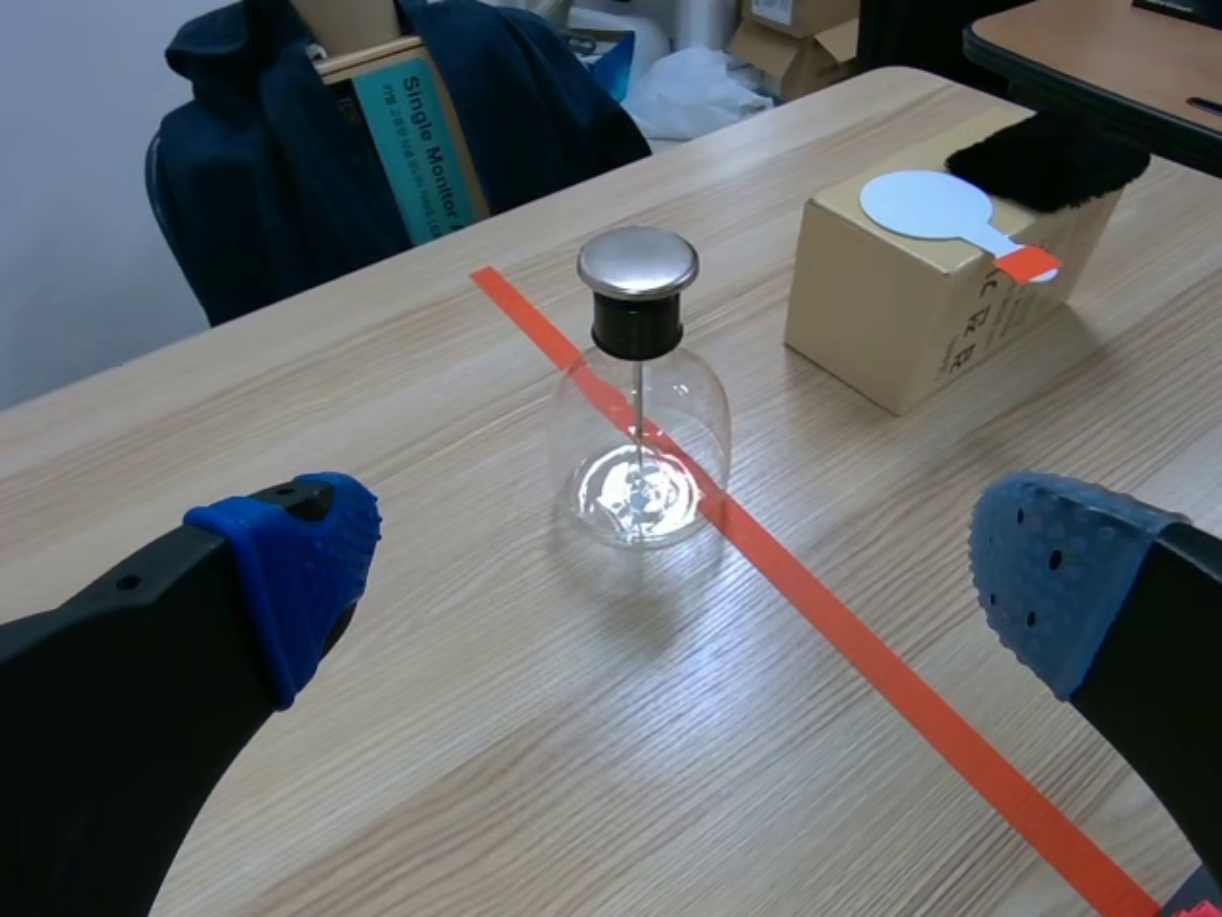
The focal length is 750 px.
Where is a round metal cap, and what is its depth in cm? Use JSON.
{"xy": [634, 262], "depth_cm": 29.9}
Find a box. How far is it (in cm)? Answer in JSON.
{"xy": [898, 314], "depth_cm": 40.8}
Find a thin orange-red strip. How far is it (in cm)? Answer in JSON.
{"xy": [1024, 807], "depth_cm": 30.1}
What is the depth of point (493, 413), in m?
0.46
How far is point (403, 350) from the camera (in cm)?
50.8
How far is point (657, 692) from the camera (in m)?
0.34
